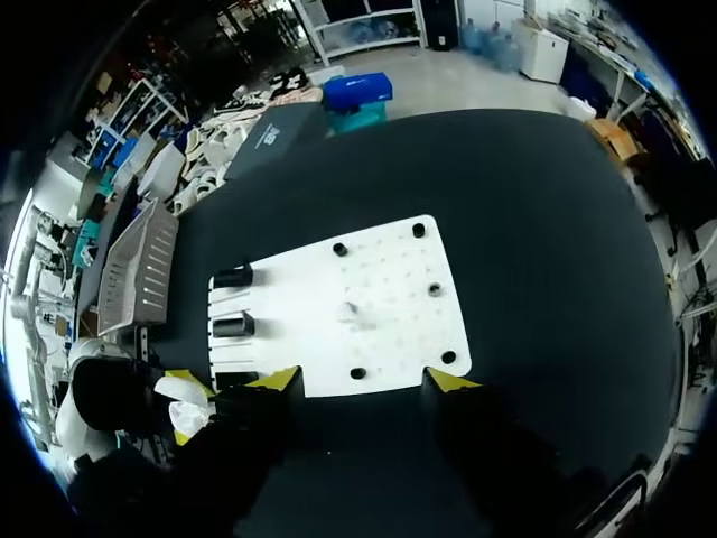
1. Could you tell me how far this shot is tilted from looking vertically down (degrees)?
24 degrees
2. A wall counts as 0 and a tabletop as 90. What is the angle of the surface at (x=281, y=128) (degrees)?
83 degrees
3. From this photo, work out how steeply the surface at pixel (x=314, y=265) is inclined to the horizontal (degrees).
0 degrees
